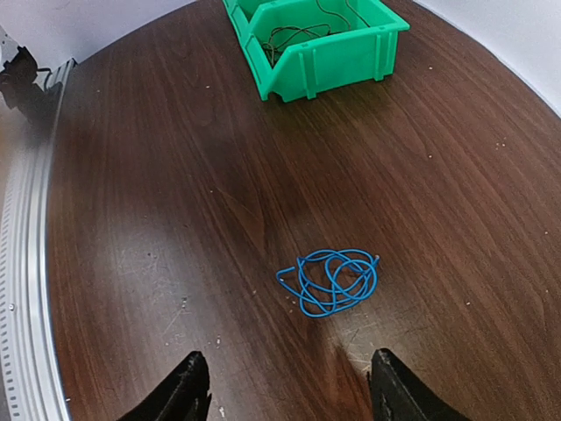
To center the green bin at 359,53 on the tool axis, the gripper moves 8.0 centimeters to the right and 12.8 centimeters up.
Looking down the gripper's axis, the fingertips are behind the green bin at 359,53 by 27.4 centimeters.
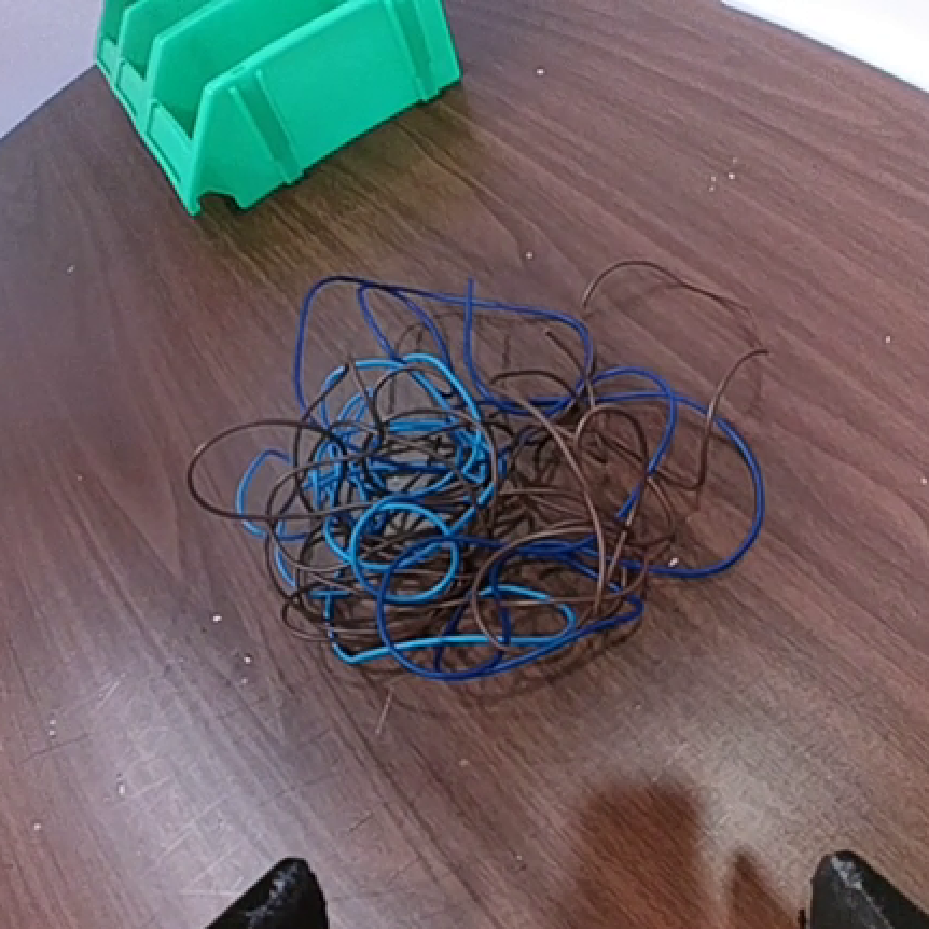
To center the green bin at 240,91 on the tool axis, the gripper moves 15.3 centimeters to the left and 15.6 centimeters up.
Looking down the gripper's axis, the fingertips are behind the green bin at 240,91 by 27.8 centimeters.
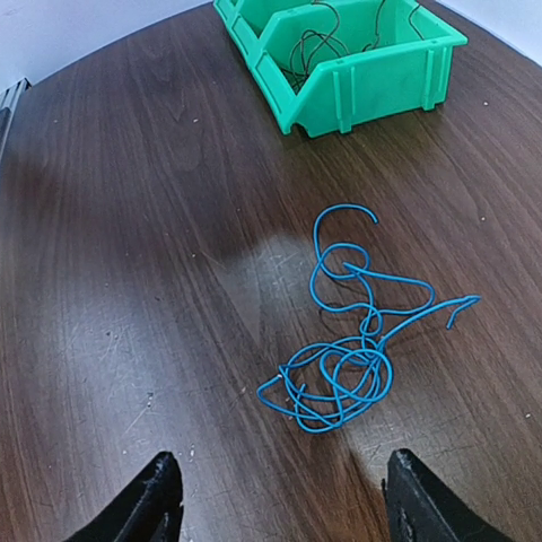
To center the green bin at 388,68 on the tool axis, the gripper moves 8.9 centimeters to the right and 12.7 centimeters up.
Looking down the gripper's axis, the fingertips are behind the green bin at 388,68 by 25.8 centimeters.
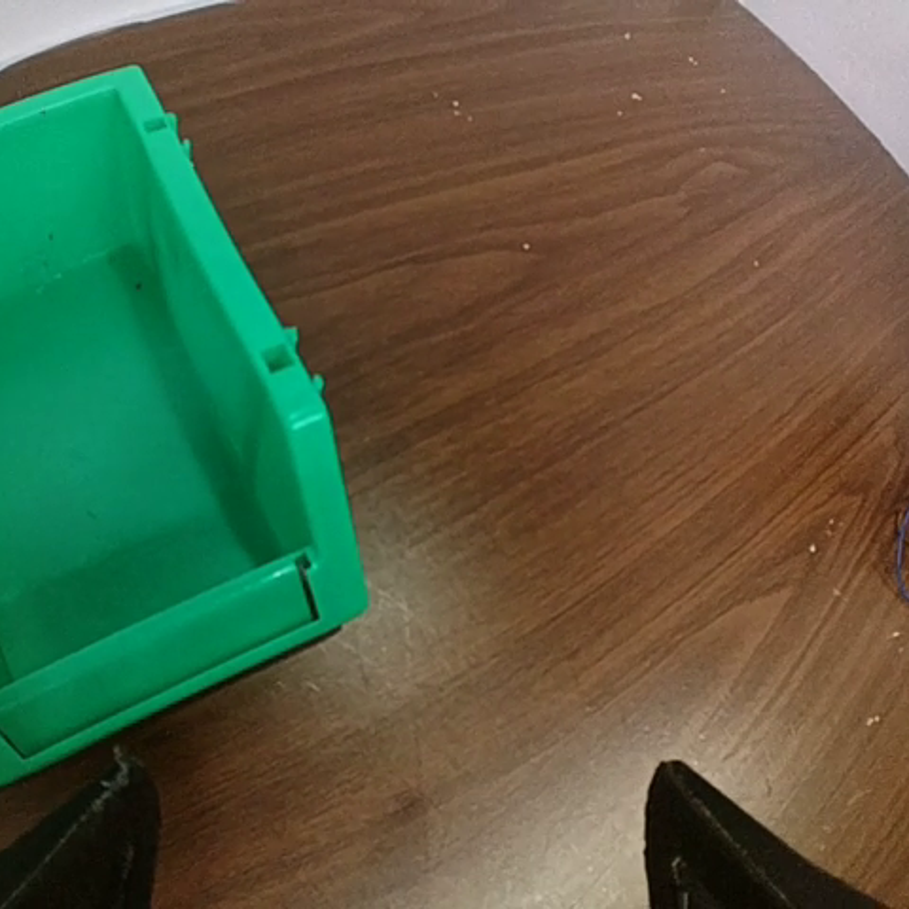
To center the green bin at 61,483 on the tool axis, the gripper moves 11.4 centimeters to the left and 0.4 centimeters up.
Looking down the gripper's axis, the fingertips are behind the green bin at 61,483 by 11.1 centimeters.
